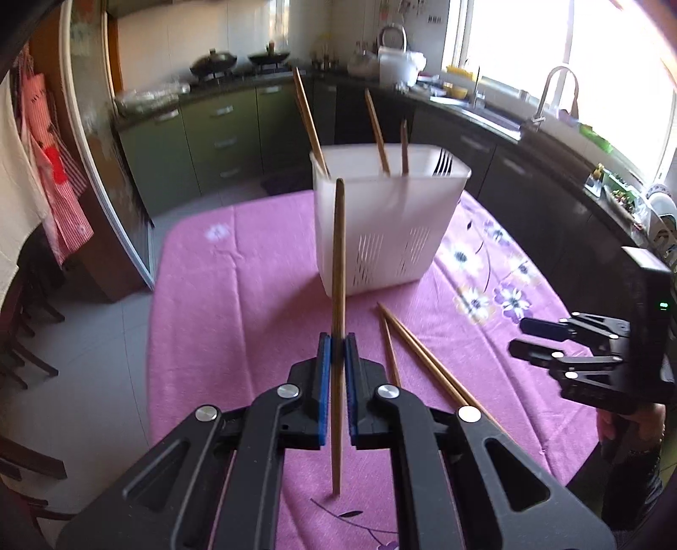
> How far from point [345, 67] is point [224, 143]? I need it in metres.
approx. 1.057 m
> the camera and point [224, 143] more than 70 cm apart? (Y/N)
Y
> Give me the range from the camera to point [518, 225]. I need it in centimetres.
approx. 74.8 cm
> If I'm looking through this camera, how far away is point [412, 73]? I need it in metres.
approx. 0.992 m
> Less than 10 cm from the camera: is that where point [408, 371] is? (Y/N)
N
